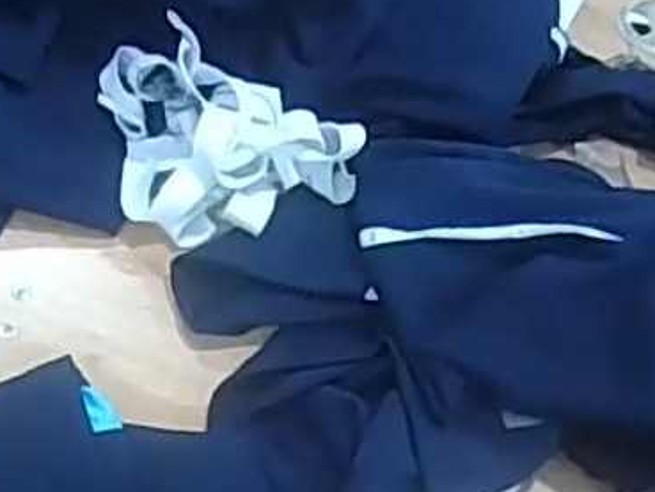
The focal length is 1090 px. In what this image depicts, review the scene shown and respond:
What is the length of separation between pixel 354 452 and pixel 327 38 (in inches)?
9.88

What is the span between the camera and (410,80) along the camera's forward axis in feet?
2.139

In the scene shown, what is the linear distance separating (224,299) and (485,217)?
0.144m

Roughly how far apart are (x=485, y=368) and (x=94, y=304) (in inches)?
8.32

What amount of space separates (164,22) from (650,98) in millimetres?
298

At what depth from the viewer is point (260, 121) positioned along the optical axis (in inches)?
24.30

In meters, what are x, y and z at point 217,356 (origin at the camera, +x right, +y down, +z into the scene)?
(-0.058, 0.057, 0.569)

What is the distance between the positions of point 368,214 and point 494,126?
9.8 cm

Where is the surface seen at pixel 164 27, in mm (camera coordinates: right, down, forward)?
(-94, -126, 623)

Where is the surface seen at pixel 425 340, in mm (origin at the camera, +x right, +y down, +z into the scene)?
(48, 47, 552)

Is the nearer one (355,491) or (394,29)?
(355,491)

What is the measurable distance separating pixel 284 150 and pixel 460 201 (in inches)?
4.12

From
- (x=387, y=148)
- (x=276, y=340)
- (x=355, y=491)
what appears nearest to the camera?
(x=355, y=491)

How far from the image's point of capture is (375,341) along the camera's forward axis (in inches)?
22.35

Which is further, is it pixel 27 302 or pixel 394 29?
pixel 394 29

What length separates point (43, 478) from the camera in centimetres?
49.0

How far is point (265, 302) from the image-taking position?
588mm

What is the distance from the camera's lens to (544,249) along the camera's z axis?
1.810ft

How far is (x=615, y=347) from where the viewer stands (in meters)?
0.527

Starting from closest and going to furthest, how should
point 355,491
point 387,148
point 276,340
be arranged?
point 355,491 → point 276,340 → point 387,148

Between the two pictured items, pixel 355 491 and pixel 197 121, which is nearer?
pixel 355 491

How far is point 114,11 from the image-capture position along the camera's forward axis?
623 millimetres

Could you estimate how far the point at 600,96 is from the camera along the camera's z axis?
0.685 m
